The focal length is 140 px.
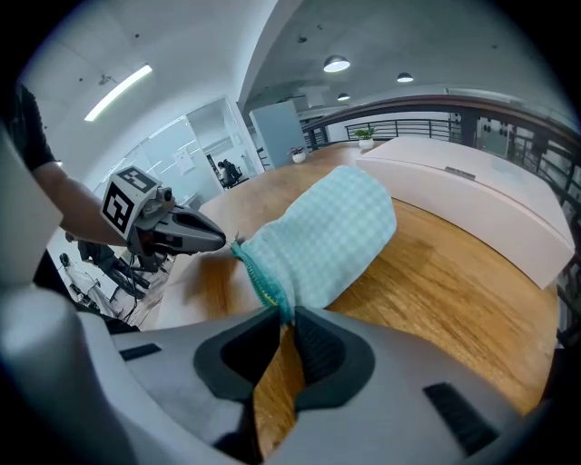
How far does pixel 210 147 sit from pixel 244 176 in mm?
1693

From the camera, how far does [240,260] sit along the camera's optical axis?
7.62 inches

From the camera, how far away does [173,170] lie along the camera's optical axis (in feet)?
6.99

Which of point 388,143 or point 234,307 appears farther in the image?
point 388,143

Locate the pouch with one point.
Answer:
(327, 237)

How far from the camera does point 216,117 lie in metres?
3.13

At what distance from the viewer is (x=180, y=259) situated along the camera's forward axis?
274 millimetres

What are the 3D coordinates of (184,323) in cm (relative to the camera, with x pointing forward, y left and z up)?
(13.5, 13.8, -11.2)

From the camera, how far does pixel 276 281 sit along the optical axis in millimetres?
128

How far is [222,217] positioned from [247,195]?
0.428 feet

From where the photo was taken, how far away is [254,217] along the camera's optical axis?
290mm

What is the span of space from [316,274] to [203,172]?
129.33 inches

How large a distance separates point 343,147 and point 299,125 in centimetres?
27.2

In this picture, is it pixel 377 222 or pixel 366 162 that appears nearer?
pixel 377 222

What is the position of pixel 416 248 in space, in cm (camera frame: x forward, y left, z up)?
(11.2, -12.9, -1.1)

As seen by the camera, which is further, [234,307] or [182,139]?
[182,139]

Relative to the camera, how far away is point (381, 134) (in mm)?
4577

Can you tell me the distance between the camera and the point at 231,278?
171 millimetres
